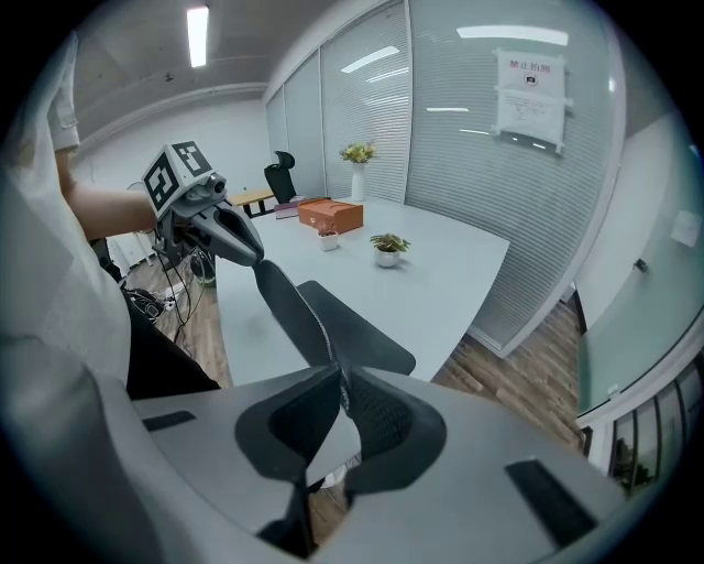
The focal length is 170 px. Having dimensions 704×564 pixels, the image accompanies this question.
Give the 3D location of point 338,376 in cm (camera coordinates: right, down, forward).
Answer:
(-0.7, 6.1, 10.3)

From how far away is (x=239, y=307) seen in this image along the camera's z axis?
0.947ft

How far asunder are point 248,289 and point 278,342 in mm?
171

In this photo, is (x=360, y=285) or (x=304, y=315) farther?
(x=360, y=285)

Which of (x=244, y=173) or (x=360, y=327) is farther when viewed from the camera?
(x=244, y=173)

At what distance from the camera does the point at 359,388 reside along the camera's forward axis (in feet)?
0.31

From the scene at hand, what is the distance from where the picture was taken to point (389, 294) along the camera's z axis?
31.5 cm

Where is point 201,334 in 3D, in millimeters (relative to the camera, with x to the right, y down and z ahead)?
(-1216, 409, 1072)

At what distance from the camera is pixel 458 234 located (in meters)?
0.58

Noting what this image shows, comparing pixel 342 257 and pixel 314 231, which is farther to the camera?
pixel 314 231

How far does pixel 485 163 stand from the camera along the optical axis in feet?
1.96

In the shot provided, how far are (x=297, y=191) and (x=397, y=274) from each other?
2.63 meters

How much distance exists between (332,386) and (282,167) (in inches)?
67.49

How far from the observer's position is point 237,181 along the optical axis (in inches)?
99.18

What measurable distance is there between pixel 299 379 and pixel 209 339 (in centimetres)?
148.8

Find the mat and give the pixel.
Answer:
(352, 332)

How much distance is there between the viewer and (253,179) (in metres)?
2.69

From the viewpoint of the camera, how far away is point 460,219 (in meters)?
0.85
